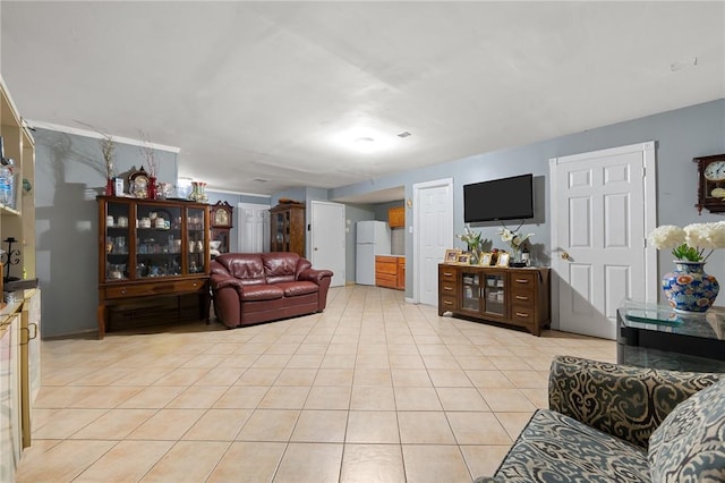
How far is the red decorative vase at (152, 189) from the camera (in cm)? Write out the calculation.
Edges: (152, 176), (152, 199)
Real span ~ 28.1 cm
Span in pixels = 199 - 176 = 23 px
Focal length ~ 310 px
Depth = focal length * real span / span in pixels = 310 * 28.1 / 23 = 378.7 cm
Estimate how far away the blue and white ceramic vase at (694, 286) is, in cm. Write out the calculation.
Edges: (661, 286), (719, 286)
Real span ~ 30.6 cm
Span in pixels = 719 - 661 = 58 px
Depth = focal length * real span / span in pixels = 310 * 30.6 / 58 = 163.6 cm
